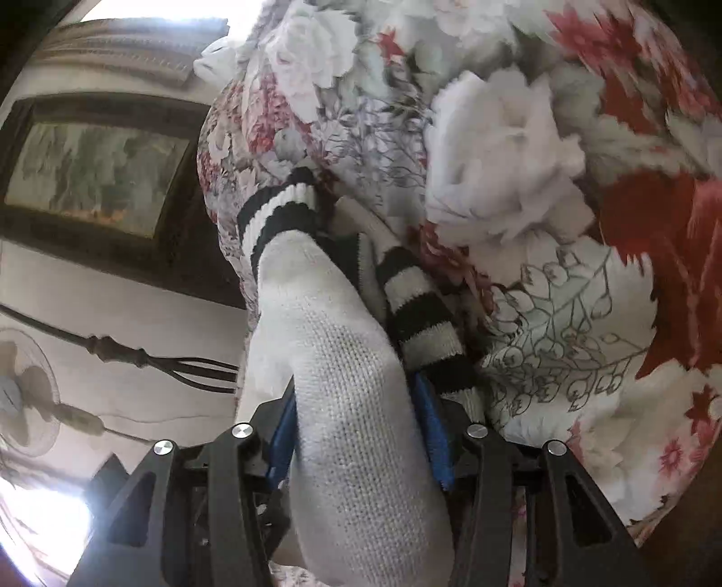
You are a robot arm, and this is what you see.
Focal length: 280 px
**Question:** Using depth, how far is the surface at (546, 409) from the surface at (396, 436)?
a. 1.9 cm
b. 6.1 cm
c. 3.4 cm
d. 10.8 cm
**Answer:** b.

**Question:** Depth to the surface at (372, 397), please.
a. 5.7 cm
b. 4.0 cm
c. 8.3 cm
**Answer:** c.

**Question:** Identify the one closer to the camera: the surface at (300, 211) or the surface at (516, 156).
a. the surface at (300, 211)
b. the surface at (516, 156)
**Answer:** b.

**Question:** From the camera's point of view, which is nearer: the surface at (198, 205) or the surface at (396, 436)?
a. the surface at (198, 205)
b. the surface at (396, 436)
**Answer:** b.

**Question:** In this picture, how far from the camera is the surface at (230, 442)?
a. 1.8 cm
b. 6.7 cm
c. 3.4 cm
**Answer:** b.

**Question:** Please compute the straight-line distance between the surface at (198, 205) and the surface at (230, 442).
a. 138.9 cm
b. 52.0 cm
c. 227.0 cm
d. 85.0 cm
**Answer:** d.

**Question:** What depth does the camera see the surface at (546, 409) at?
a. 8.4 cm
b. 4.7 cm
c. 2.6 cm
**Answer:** a.

